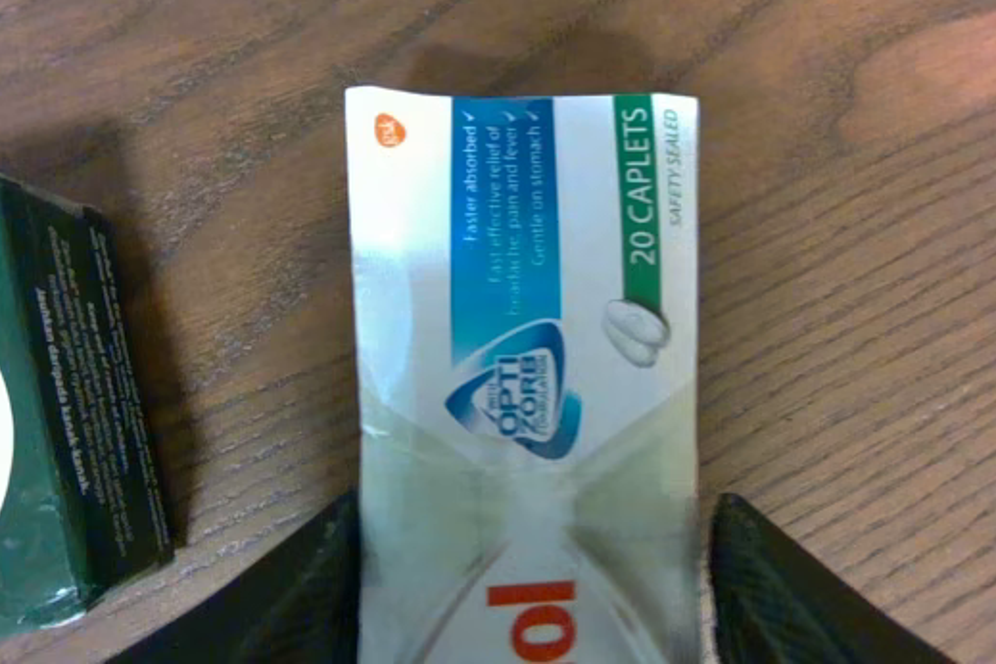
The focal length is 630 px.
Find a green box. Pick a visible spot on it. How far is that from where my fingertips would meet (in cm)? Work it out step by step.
Where the fingertips would meet: pixel (539, 544), depth ≈ 9.5 cm
Green box: pixel (50, 521), depth ≈ 8.2 cm
Forward = object depth - fingertip depth = 8.2 - 9.5 = -1.3 cm
Right of the fingertips ≈ -6.5 cm
Down from the fingertips ≈ -0.7 cm
Total distance = √(forward² + right² + down²) = √((-1.3)² + (-6.5)² + (-0.7)²) = 6.7 cm
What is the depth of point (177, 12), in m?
0.113
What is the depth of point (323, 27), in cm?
11.4
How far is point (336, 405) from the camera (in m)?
0.111
